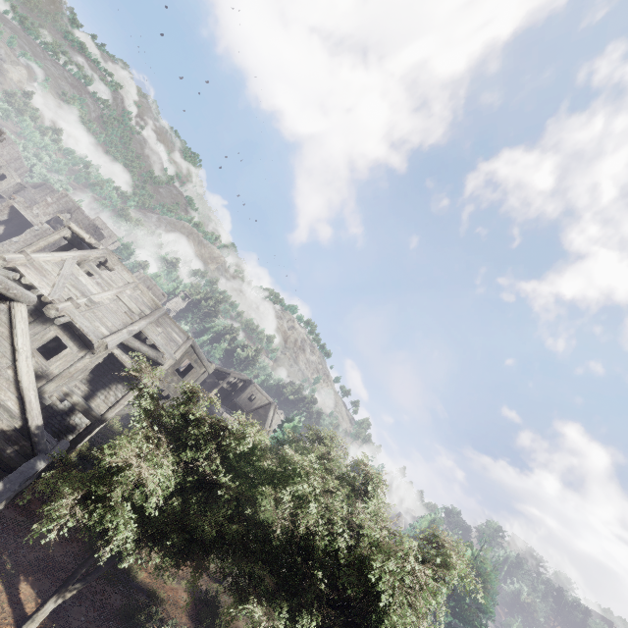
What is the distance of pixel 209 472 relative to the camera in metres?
9.98

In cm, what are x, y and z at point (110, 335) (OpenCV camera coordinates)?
(-901, 93, 1389)

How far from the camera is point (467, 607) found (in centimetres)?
2259

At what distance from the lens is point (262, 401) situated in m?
38.9

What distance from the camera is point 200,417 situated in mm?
9477

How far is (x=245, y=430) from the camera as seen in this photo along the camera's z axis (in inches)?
374

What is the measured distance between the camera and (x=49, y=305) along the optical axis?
12.5m

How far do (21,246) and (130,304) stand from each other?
114 feet

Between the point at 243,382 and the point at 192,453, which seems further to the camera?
the point at 243,382

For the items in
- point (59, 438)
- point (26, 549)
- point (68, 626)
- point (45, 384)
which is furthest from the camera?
point (59, 438)

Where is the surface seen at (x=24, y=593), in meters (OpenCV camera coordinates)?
(-8.69, 8.36, 9.41)

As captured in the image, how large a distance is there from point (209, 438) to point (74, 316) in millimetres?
8509

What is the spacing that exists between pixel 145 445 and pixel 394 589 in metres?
6.58

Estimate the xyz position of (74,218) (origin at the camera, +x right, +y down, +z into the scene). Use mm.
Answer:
(-32950, -13140, 43125)

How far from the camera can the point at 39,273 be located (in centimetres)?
1315

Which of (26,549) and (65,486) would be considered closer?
(65,486)

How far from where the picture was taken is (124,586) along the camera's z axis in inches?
484

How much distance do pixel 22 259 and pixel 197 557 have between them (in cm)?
1306

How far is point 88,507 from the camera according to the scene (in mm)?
7031

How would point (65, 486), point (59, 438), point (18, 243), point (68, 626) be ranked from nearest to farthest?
point (65, 486)
point (68, 626)
point (59, 438)
point (18, 243)

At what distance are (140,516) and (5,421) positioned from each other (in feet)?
16.9

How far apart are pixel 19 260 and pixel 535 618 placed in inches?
4079
